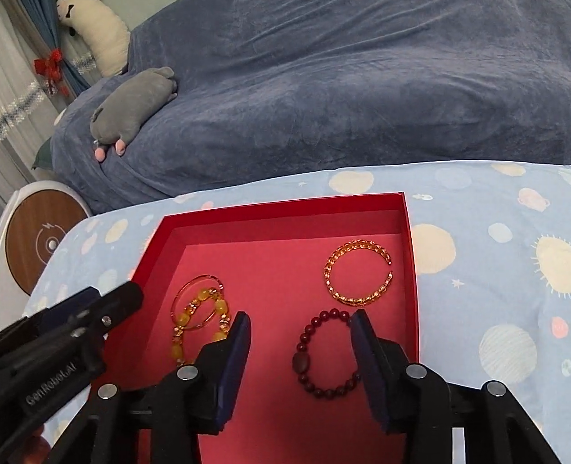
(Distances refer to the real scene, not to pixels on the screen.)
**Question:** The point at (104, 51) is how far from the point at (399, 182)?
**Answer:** 181.9cm

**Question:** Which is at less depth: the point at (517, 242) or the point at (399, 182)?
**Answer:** The point at (517, 242)

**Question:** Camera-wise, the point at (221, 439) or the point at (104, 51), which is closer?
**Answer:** The point at (221, 439)

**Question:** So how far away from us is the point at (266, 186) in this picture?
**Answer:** 34.8cm

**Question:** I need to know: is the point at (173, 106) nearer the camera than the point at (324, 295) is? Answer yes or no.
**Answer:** No

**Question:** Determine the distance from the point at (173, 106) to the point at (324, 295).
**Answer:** 104.7cm

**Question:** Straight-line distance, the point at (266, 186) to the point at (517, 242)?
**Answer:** 29.0cm

